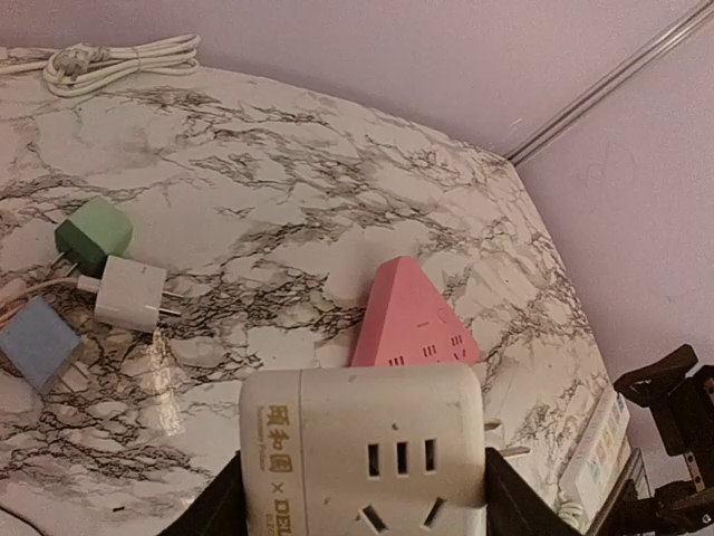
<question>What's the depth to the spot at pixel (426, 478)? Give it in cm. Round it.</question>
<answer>7 centimeters from the camera.</answer>
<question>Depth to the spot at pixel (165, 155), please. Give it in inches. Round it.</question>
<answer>Around 11 inches.</answer>
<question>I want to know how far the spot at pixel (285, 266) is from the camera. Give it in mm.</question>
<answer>317 millimeters from the camera.</answer>
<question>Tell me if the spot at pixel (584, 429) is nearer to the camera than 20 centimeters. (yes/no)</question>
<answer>no</answer>
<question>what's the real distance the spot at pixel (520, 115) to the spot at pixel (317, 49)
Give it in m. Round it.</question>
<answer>0.47 meters</answer>
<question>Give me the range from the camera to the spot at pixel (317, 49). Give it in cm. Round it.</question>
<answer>Its depth is about 43 centimeters.</answer>
